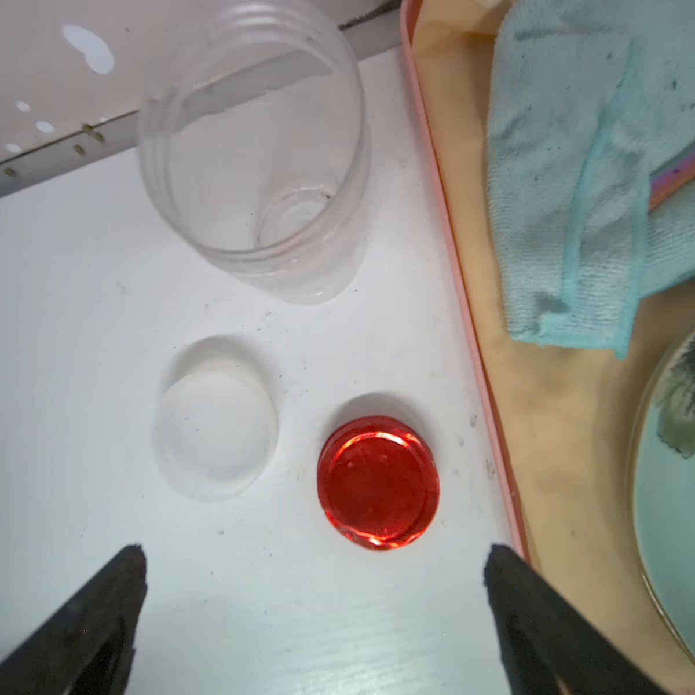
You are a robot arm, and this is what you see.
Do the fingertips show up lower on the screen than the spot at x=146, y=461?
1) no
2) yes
2
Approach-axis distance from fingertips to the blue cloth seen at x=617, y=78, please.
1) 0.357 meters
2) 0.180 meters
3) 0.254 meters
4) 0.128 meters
4
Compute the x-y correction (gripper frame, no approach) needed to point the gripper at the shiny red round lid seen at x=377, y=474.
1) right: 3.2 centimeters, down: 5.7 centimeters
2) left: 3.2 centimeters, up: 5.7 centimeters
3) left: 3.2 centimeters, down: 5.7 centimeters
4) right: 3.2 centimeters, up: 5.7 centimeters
1
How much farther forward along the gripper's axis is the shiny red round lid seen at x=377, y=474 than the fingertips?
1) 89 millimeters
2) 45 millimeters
1
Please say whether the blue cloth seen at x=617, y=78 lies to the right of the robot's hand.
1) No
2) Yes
2
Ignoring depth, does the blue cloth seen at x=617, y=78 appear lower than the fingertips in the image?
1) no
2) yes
1
